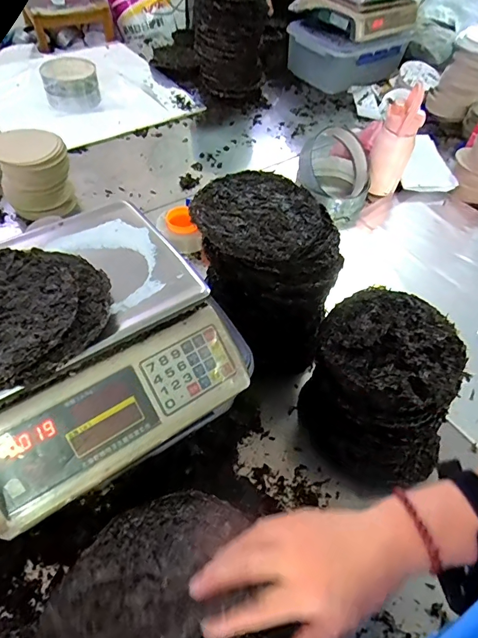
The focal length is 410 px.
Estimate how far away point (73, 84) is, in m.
1.339
